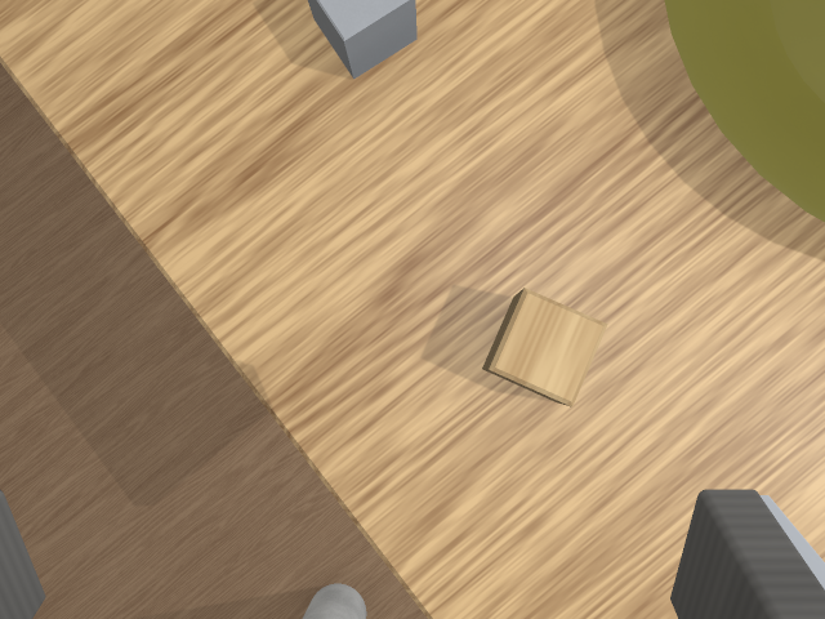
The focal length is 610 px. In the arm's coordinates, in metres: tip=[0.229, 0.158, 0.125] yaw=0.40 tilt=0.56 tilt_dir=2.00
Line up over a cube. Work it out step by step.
Cube: pixel (544, 347)
Where the gripper would land: (396, 442)
Error right in the image ≈ 0.046 m
Error up in the image ≈ 0.033 m
Image right, in the arm's axes = (cos(yaw), sin(yaw)) = (cos(0.40), sin(0.40)) = (0.921, 0.389)
Image up, in the arm's axes = (-sin(yaw), cos(yaw)) = (-0.389, 0.921)
Move = error right × image right + error up × image up = 0.046 × (0.921, 0.389) + 0.033 × (-0.389, 0.921) = (0.030, 0.048) m
Target = tip + move = (0.229, 0.158) + (0.030, 0.048) = (0.259, 0.206) m
Distance to move = √(0.030² + 0.048²) = 0.057 m
Lined up already (within 0.02 m)? 0.057 ≥ 0.02, so no
